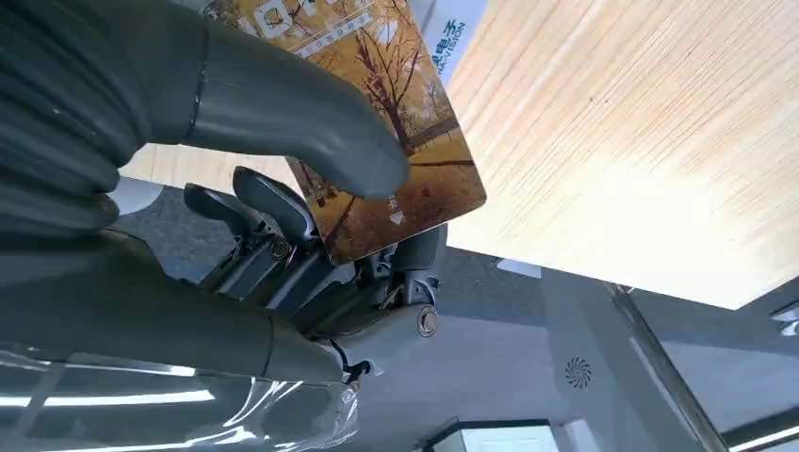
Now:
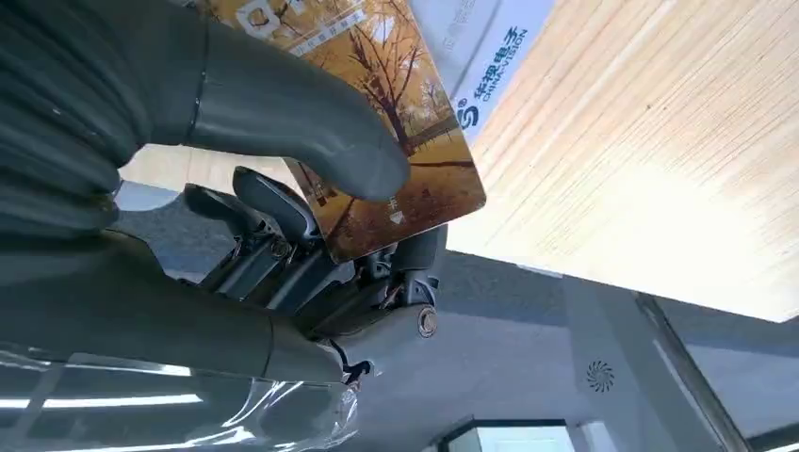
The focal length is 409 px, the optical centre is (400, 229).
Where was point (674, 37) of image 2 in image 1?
[607, 33]
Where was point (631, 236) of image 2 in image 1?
[587, 225]
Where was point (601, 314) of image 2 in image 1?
[578, 311]
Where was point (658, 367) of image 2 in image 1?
[633, 362]
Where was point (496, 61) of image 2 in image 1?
[437, 52]
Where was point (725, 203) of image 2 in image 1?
[671, 192]
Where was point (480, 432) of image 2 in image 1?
[464, 434]
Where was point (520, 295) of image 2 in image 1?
[501, 295]
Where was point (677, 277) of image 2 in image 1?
[634, 264]
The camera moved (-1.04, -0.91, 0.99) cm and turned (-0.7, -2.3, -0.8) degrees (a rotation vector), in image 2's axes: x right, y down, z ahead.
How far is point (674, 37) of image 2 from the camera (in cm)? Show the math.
Same point in image 1: (607, 33)
Lens distortion: small
Without the rotation = (607, 33) rotated by (0.7, 2.3, 0.8) degrees = (632, 26)
Parallax in x = 632 - 674 = -42 px
Pixels from centre = 632 - 400 = 232 px
Depth = (focal length · move right - pixels from centre · move ahead) / parallax = (409 · (-1.04) - 232 · 0.99) / (-42) = (-425.36 - 229.68) / (-42) = -655.04 / (-42) = 15.6 cm
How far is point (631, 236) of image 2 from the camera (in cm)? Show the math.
Same point in image 1: (587, 225)
Lens distortion: small
Without the rotation = (587, 225) rotated by (0.7, 2.3, 0.8) degrees = (607, 223)
Parallax in x = 607 - 631 = -24 px
Pixels from centre = 607 - 400 = 207 px
Depth = (focal length · move right - pixels from centre · move ahead) / parallax = (409 · (-1.04) - 207 · 0.99) / (-24) = (-425.36 - 204.93) / (-24) = -630.29 / (-24) = 26.3 cm
